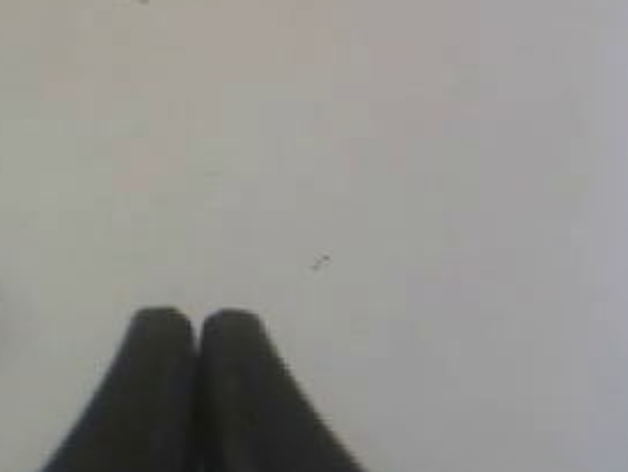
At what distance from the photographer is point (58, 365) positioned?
0.31 m

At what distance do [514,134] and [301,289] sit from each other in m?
0.11

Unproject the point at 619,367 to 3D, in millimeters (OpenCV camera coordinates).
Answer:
(80, 34, 321)

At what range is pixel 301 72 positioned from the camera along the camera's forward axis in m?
0.42

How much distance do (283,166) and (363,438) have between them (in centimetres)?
11.0

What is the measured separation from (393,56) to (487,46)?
0.122 ft

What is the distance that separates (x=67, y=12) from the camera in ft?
1.46

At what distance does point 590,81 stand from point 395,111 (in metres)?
0.07

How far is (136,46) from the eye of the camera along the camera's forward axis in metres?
0.43

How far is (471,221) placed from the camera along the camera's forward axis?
0.36 metres

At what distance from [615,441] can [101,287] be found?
14.2 cm

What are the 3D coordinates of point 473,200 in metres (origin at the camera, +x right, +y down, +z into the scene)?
(0.050, -0.012, 0.369)

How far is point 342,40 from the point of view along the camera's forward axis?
0.44 m

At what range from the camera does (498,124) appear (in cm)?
40.0

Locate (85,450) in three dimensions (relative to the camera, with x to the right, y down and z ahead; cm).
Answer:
(-1.8, 1.7, 8.9)

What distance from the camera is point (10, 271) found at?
0.33 metres

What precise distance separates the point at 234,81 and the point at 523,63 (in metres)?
0.11

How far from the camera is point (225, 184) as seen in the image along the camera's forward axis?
36.8 centimetres
